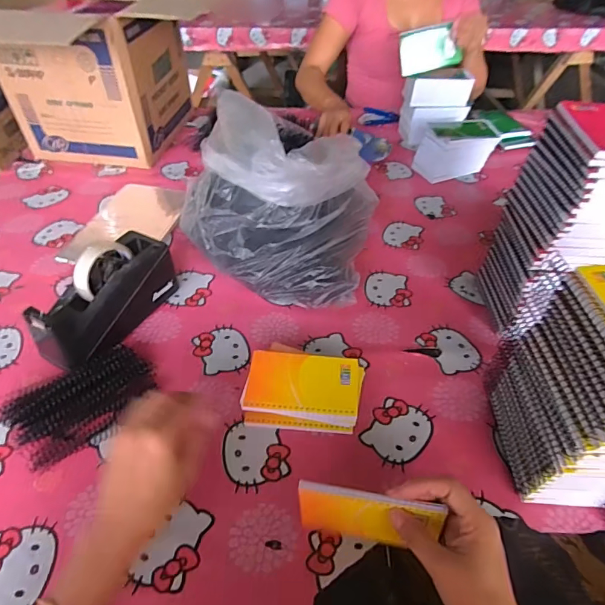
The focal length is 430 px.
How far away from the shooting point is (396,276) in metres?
0.717

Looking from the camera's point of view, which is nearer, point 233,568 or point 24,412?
point 233,568

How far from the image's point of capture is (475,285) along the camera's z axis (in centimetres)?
69.4

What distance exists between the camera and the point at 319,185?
592 millimetres

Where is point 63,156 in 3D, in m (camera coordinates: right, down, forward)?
(-0.565, -0.344, 1.011)

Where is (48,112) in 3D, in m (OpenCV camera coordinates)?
(-0.545, -0.409, 0.919)

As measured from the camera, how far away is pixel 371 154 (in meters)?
0.981

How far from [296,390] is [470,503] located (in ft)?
0.729

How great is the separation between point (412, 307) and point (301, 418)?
0.264 m

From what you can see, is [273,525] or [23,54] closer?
[273,525]

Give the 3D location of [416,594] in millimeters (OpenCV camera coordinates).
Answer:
(108, 276, 404)

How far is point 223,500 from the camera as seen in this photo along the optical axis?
45.9 cm

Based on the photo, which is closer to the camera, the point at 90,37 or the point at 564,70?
the point at 90,37

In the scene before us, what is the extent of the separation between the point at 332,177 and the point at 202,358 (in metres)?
0.314

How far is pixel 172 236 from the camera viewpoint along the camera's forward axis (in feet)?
2.584

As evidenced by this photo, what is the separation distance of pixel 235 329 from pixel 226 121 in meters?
0.314

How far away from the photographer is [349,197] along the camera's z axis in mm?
684

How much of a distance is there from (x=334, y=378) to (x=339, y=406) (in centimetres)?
3.7

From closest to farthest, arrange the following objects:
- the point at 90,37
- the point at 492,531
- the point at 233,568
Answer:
the point at 492,531 < the point at 233,568 < the point at 90,37

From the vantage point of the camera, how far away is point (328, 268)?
25.24 inches

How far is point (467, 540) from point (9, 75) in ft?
3.659

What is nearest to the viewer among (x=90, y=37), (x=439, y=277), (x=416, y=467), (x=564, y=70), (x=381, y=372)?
(x=416, y=467)

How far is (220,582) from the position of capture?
1.338 feet
